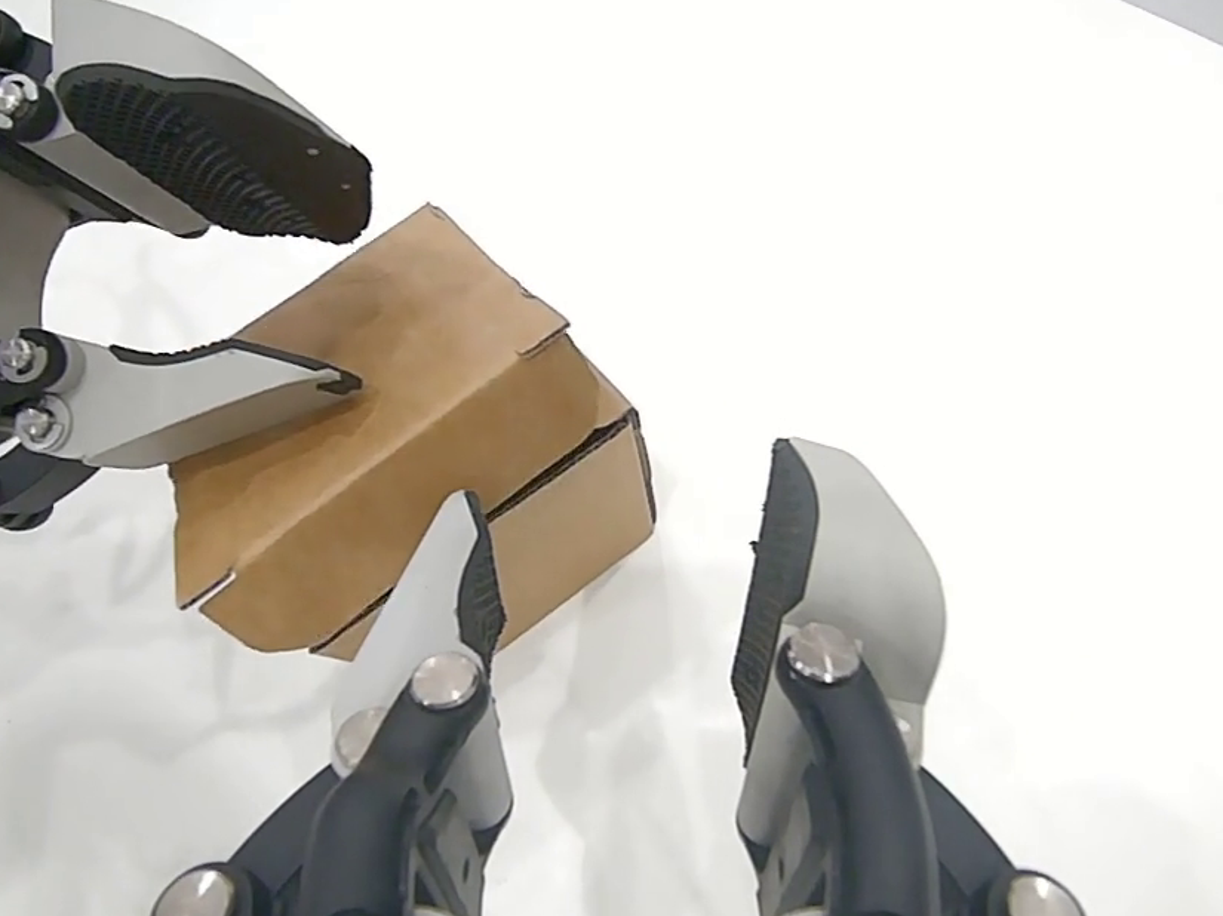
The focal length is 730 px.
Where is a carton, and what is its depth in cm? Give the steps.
Position in the image: (420, 392)
Edge pixels: (207, 616), (571, 338)
Apparent span = √((571 - 207)² + (616 - 338)²) = 458 px
True span ≈ 8.8 cm
Distance = focal length · true span / apparent span = 730 · 8.8 / 458 = 14.0 cm
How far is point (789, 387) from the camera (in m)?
0.243
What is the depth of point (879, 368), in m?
0.242
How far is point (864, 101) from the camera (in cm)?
28.2
